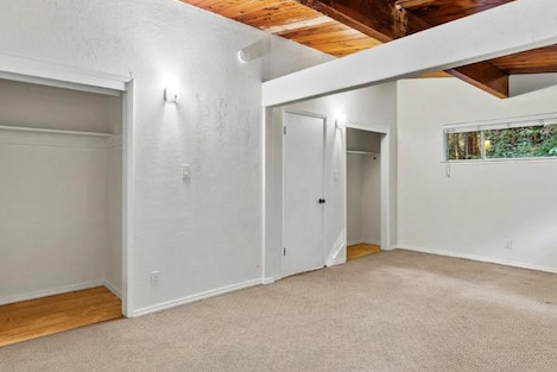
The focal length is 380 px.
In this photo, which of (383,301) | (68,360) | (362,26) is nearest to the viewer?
(68,360)

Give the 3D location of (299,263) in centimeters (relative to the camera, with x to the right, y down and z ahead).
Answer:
(26, 97, 480)

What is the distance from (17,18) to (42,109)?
1412mm

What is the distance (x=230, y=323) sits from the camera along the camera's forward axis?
3.10 metres

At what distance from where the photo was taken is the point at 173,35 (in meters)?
3.42

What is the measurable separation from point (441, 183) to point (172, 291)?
4.63 meters

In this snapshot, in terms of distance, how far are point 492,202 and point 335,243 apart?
7.75 ft

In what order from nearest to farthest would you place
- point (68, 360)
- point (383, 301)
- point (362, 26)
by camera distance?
point (68, 360) → point (362, 26) → point (383, 301)

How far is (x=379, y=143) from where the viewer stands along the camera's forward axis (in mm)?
6859

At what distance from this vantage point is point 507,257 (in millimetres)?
5568

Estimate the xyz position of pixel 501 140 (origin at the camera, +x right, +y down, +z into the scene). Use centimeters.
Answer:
(319, -65, 571)

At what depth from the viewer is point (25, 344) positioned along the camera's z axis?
8.55 ft

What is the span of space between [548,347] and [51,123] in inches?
187

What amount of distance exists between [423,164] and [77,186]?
17.1 feet

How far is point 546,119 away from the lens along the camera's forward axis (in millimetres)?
5277

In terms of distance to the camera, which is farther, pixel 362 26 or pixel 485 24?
pixel 362 26

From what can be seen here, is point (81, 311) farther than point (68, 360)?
Yes

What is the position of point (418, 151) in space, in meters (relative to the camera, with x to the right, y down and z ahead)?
(2.31, -0.58, 6.50)

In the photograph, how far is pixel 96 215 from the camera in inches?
162

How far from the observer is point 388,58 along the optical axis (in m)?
2.99

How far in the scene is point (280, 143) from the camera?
14.8 ft

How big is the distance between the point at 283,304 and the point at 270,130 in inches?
75.2

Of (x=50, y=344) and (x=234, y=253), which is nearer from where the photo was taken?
(x=50, y=344)
